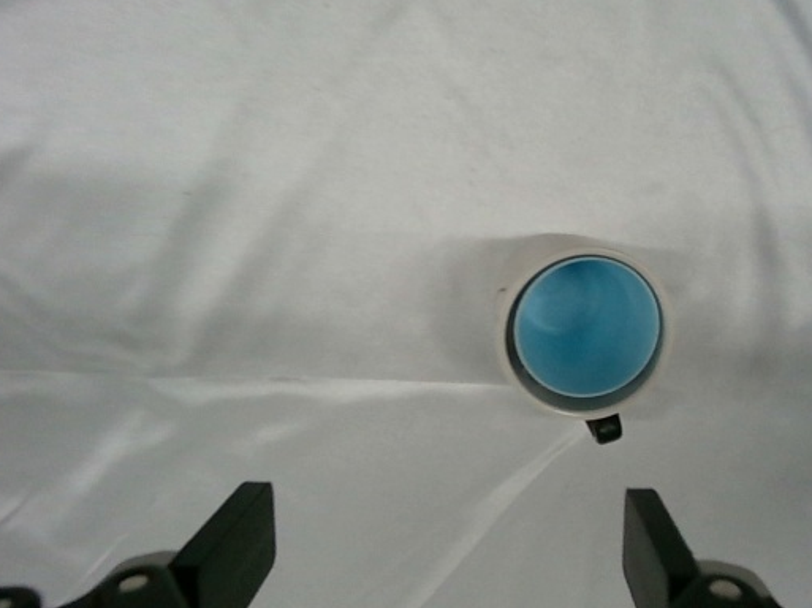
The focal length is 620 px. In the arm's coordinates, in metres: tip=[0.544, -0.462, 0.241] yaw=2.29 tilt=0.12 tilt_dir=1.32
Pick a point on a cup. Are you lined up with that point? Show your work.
Cup: pixel (602, 369)
Spot straight below the gripper: (448, 311)
Error right in the picture ≈ 0.083 m
Error up in the picture ≈ -0.016 m
Picture right, in the arm's axes = (cos(yaw), sin(yaw)) = (cos(2.29), sin(2.29)) = (-0.659, 0.752)
Picture up, in the arm's axes = (-sin(yaw), cos(yaw)) = (-0.752, -0.659)
Move = error right · picture right + error up · picture up = 0.083 · (-0.659, 0.752) + (-0.016) · (-0.752, -0.659) = (-0.043, 0.073) m
Goal = tip + move = (0.544, -0.462) + (-0.043, 0.073) = (0.501, -0.389) m
Distance to move = √((-0.043)² + 0.073²) = 0.085 m
Lined up (within 0.02 m)? 0.085 ≥ 0.02, so no
